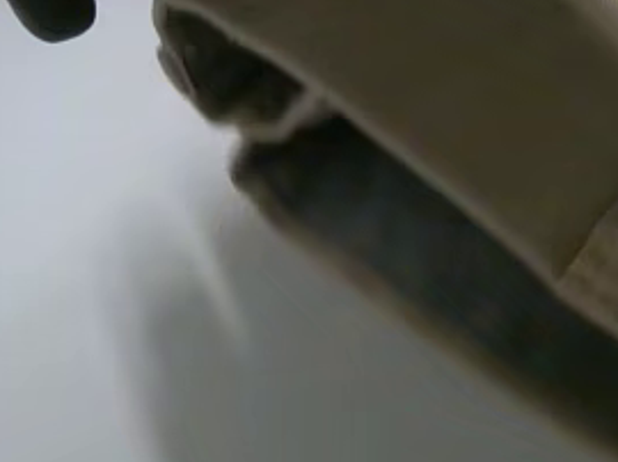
What's the range from the camera to the point at (106, 85) (centimetres)?
Answer: Around 46.3 cm.
What's the range from the camera to the point at (24, 273) (centimetres)?
Answer: Around 38.4 cm.
Checking: how far is the point at (83, 369) from my camera right now (centimetres)?
Answer: Around 33.7 cm.
The point at (24, 273) to the point at (88, 371), how far (centimetres)?
Answer: Around 7.0 cm.
Distance of the point at (271, 412) from the lens (centimetres)?
Answer: Around 29.7 cm.
